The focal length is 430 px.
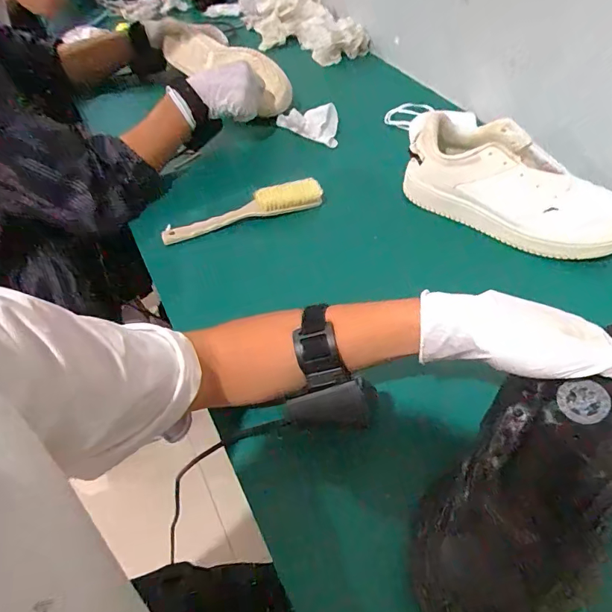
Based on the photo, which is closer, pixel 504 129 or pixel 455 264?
pixel 504 129

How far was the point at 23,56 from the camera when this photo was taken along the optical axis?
78.8 cm

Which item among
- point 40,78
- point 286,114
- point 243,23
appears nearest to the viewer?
point 286,114

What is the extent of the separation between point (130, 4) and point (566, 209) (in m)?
1.086

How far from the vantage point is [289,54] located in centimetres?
90.1

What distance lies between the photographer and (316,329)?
35.8cm

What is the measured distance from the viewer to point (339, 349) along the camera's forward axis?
0.351 m

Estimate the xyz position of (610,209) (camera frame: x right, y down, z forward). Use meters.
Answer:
(0.352, -0.112, 0.487)

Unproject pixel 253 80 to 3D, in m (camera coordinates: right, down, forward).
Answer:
(-0.080, -0.347, 0.647)

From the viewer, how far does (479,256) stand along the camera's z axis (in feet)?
1.894

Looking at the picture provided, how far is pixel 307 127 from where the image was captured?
69.4 cm

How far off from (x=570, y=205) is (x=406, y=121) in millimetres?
329

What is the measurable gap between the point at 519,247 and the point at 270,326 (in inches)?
13.75

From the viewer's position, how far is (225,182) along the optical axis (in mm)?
726

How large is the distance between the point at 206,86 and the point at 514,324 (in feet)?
1.713

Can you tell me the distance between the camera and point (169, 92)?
1.931 feet

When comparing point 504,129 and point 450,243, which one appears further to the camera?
point 450,243

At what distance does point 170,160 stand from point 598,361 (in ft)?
2.092

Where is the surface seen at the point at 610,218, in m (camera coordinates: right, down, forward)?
(0.351, -0.101, 0.485)

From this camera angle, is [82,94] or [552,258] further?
[82,94]

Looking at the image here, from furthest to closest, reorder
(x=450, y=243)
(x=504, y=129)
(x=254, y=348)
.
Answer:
(x=450, y=243)
(x=504, y=129)
(x=254, y=348)

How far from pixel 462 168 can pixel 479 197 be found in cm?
4.3

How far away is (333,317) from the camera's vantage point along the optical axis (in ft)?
1.177
